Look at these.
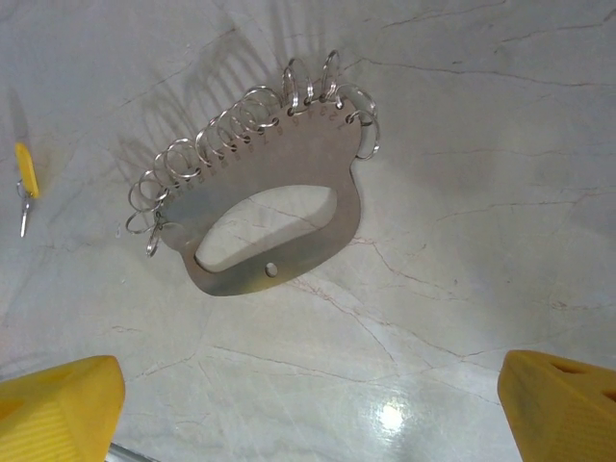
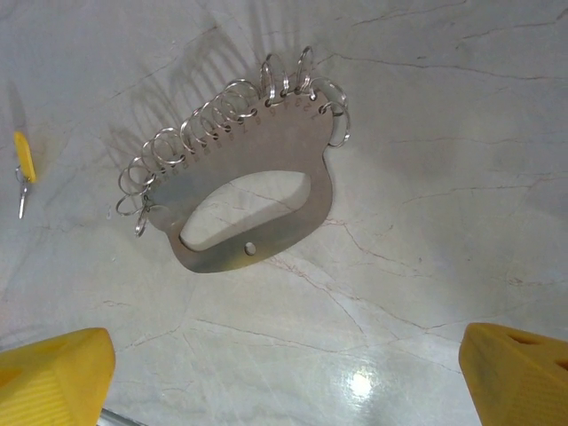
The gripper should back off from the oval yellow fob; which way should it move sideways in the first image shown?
Right
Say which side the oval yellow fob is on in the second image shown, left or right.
Left
